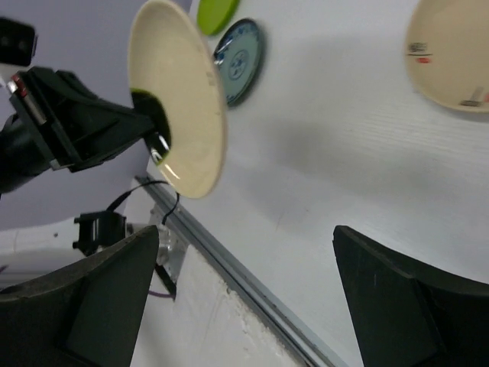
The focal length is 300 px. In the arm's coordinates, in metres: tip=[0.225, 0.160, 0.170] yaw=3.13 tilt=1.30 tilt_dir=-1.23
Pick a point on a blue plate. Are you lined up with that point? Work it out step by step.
Blue plate: at (241, 60)
Spot straight below the gripper: (409, 248)
Error right in the picture ≈ -0.223 m
Error up in the picture ≈ 0.328 m
Picture right, in the arm's axes = (cos(yaw), sin(yaw)) = (cos(3.13), sin(3.13)) = (-1.000, 0.012)
Picture up, in the arm's axes = (-sin(yaw), cos(yaw)) = (-0.012, -1.000)
Move = error right * picture right + error up * picture up = -0.223 * (-1.000, 0.012) + 0.328 * (-0.012, -1.000) = (0.219, -0.331) m
Target = tip + move = (0.225, 0.160) + (0.219, -0.331) = (0.444, -0.171) m
Distance to move = sqrt(0.219^2 + (-0.331)^2) = 0.397 m
Lined up (within 0.02 m)? 0.397 >= 0.02, so no
